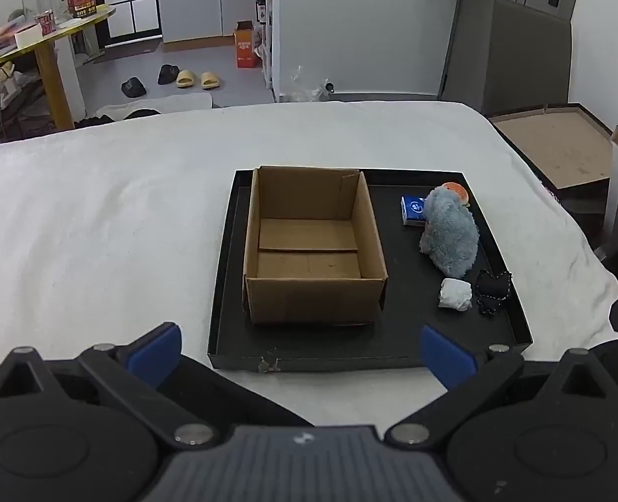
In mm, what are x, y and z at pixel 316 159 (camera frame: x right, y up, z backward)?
(15, 177, -705)

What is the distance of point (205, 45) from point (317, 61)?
131.8cm

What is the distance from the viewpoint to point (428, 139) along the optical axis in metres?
0.770

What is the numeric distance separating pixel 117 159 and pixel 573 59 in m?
1.400

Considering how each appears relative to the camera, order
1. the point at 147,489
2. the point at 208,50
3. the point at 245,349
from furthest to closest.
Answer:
the point at 208,50, the point at 245,349, the point at 147,489

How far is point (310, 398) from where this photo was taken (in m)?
0.395

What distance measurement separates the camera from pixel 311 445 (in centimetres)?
5.8

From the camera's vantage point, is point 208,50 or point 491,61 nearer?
point 491,61

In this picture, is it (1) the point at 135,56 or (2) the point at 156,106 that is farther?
(1) the point at 135,56

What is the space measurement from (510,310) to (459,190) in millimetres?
230

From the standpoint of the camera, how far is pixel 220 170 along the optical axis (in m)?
0.674

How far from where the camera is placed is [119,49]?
251.4 centimetres

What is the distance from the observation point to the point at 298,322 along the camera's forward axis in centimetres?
43.3

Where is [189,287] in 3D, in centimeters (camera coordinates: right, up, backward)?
(-16.4, -5.1, -48.8)

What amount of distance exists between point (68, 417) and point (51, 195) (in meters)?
0.748

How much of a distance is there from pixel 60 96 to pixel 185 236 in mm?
993

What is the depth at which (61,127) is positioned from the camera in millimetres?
1096

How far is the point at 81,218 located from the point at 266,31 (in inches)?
64.22

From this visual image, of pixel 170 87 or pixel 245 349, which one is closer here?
pixel 245 349

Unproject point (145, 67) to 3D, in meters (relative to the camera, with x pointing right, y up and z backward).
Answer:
(-1.164, 1.301, -2.211)

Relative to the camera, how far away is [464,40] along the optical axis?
151.0 centimetres

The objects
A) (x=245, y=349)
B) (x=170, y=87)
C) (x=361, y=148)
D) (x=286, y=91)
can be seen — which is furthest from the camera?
(x=170, y=87)

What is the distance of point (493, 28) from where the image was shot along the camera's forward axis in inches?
31.61
